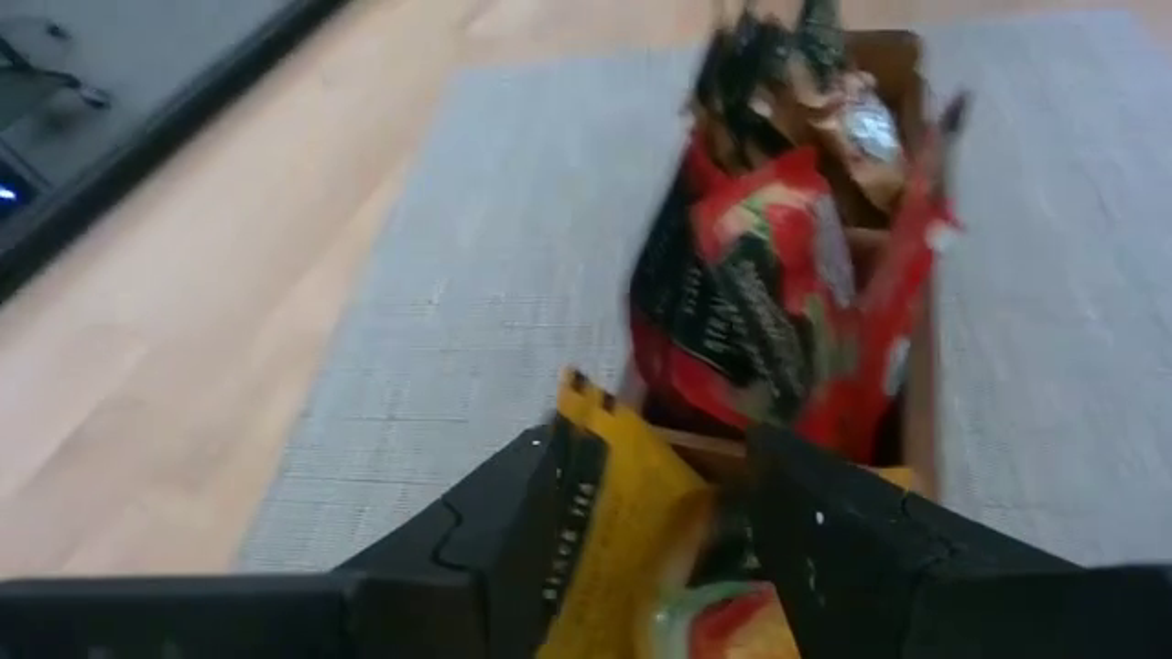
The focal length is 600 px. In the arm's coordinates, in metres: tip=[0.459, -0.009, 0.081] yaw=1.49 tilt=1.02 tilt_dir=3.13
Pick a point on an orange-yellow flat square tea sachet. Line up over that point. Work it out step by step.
Orange-yellow flat square tea sachet: pixel (614, 531)
Going straight down, the gripper lands at: (650, 481)
Gap right in the image ≈ -0.008 m
Gap up in the image ≈ -0.010 m
Image right, in the arm's axes = (cos(yaw), sin(yaw)) = (cos(1.49), sin(1.49)) = (0.081, 0.997)
Image up, in the arm's axes = (-sin(yaw), cos(yaw)) = (-0.997, 0.081)
Move = gap right × image right + gap up × image up = -0.008 × (0.081, 0.997) + (-0.010) × (-0.997, 0.081) = (0.009, -0.009) m
Target = tip + move = (0.459, -0.009) + (0.009, -0.009) = (0.468, -0.018) m
Length of the move = √(0.009² + (-0.009)²) = 0.013 m
Already lined up (within 0.02 m)? 0.013 < 0.02, so yes
